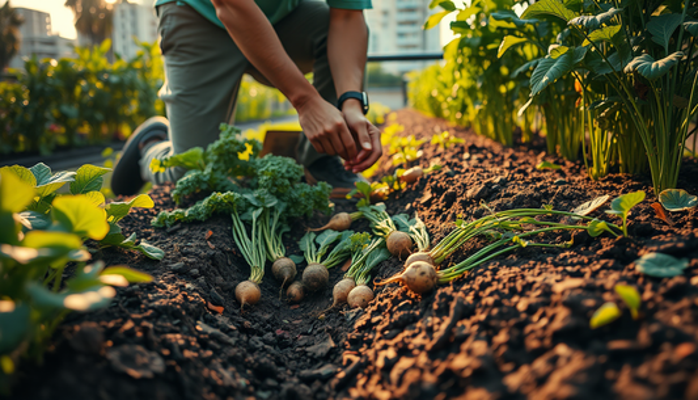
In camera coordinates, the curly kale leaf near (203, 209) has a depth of 98.2 cm.
